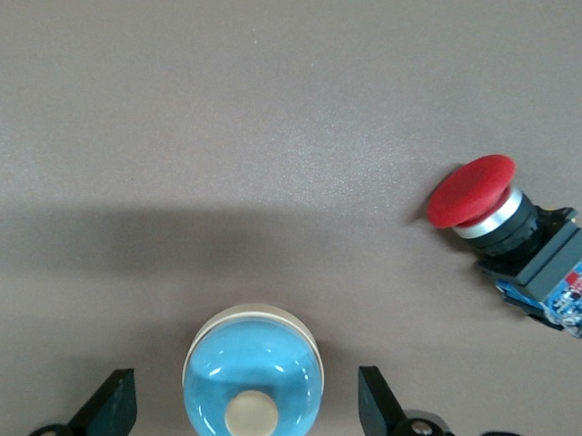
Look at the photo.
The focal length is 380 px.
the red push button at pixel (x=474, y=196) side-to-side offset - right: 8.5 centimetres
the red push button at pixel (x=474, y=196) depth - 13.9 centimetres
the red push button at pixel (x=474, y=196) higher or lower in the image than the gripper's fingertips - higher
